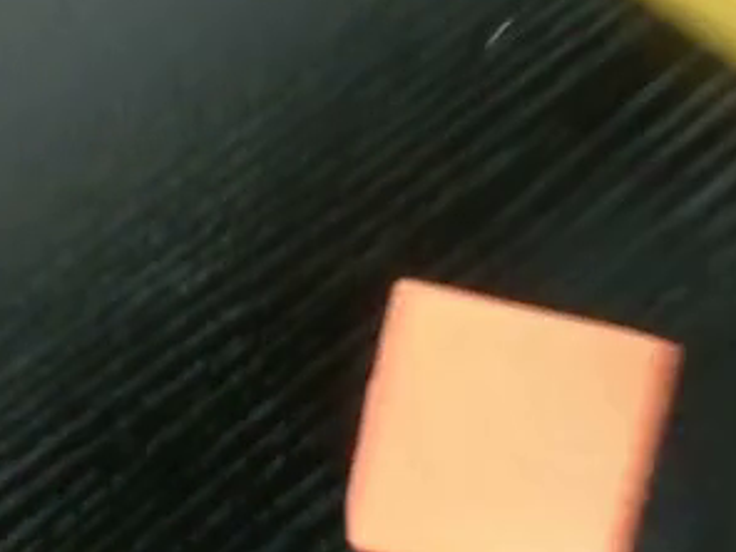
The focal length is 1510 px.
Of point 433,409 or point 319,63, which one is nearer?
point 433,409

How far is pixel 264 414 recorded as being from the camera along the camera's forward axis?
258 millimetres

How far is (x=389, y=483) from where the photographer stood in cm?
21.1

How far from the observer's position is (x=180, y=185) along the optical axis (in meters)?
0.259

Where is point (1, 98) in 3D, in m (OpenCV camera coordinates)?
(-0.063, -0.031, 0.259)

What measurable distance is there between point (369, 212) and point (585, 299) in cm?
4.0

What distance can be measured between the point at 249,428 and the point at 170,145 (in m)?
0.051

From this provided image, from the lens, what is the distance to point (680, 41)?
26.1cm

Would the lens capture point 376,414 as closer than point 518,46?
Yes

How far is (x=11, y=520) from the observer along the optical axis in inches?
10.13

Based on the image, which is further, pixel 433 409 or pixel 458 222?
pixel 458 222

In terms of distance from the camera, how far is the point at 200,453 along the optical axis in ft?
0.846

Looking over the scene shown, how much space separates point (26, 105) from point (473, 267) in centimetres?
8.2

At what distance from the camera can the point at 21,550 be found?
257mm

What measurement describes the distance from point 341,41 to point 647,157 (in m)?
0.056

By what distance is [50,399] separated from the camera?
25.8 centimetres

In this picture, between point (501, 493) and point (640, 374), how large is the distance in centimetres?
2.5

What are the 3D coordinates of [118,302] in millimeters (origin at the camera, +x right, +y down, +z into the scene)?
(-43, 4, 259)

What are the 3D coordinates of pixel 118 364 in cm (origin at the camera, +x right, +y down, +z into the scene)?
(-4.3, 1.5, 25.8)

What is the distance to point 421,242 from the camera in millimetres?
259

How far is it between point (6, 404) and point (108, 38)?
65 millimetres
